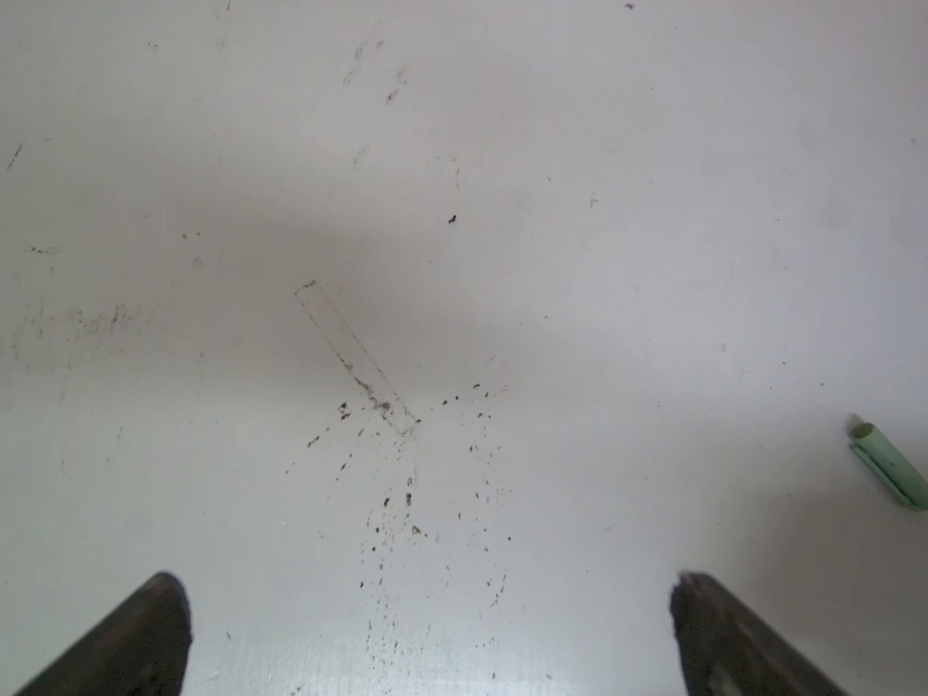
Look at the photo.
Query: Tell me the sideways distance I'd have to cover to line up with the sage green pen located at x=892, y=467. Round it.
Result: right: 0.26m
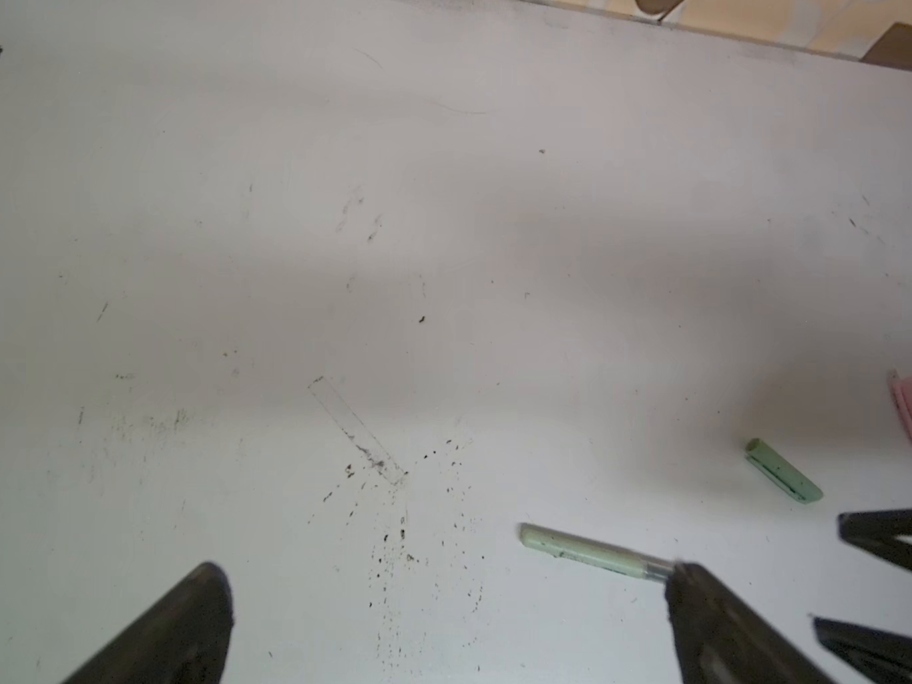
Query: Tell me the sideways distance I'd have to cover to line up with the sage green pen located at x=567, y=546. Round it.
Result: right: 0.08m
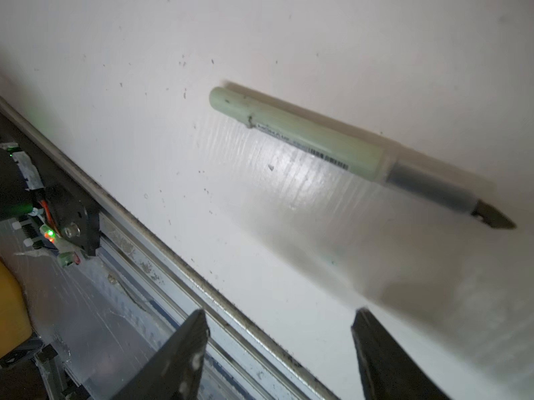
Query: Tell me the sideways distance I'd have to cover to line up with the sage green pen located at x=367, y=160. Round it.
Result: right: 0.03m
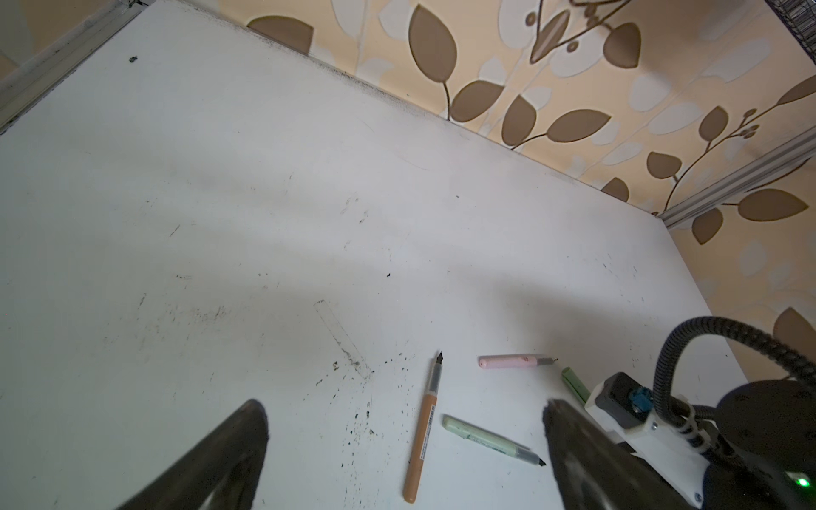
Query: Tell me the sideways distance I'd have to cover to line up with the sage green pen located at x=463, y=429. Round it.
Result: right: 0.06m
